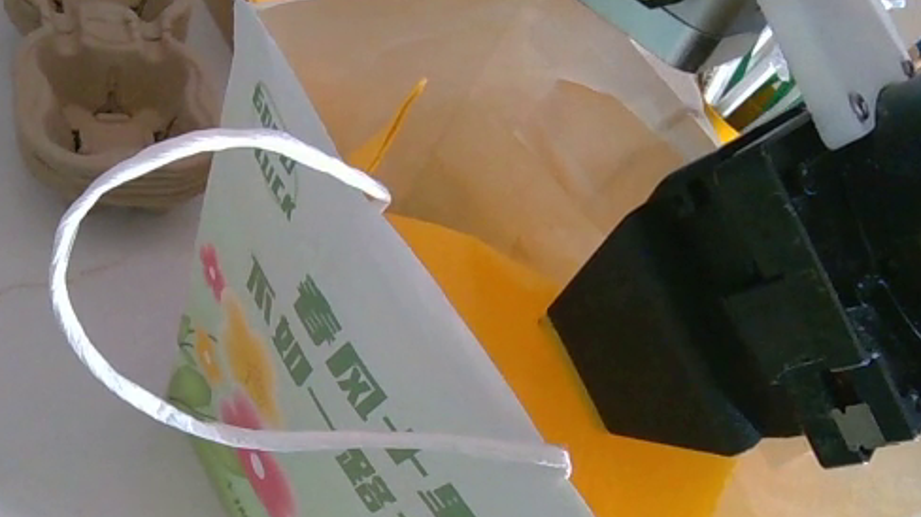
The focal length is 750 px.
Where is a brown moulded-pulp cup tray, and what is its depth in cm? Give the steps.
Pixel: (102, 61)
Endpoints: (18, 50), (189, 31)
Size in the image = √((189 - 18)² + (50 - 31)²) = 172 px
Physical size ≈ 10.3 cm
Depth = focal length × physical size / size in the image = 750 × 10.3 / 172 = 44.9 cm
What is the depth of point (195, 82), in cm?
42.9
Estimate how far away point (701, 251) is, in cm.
16.0
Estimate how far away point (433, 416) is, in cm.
18.2
